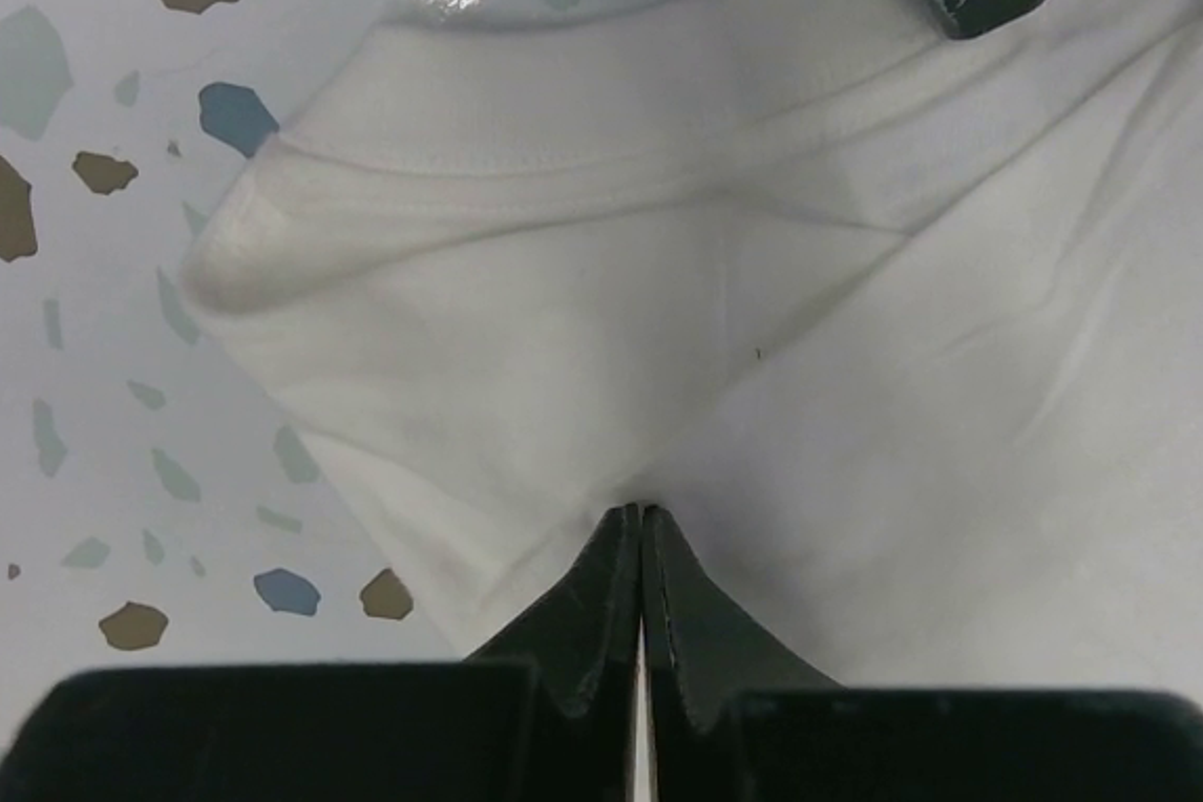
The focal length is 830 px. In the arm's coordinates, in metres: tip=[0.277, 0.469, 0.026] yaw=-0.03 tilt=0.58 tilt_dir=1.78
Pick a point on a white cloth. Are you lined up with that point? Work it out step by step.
White cloth: at (933, 315)
Spot straight below the gripper: (650, 503)
Offset right in the picture ≈ 0.049 m
Offset up in the picture ≈ 0.038 m
Picture right, in the arm's axes = (cos(yaw), sin(yaw)) = (cos(-0.03), sin(-0.03)) = (1.000, -0.030)
Picture up, in the arm's axes = (-sin(yaw), cos(yaw)) = (0.030, 1.000)
Move = offset right · picture right + offset up · picture up = 0.049 · (1.000, -0.030) + 0.038 · (0.030, 1.000) = (0.050, 0.037) m
New position = tip + move = (0.277, 0.469) + (0.050, 0.037) = (0.327, 0.506) m
Length of the move = √(0.050² + 0.037²) = 0.062 m
Lined up (within 0.02 m)? 0.062 ≥ 0.02, so no
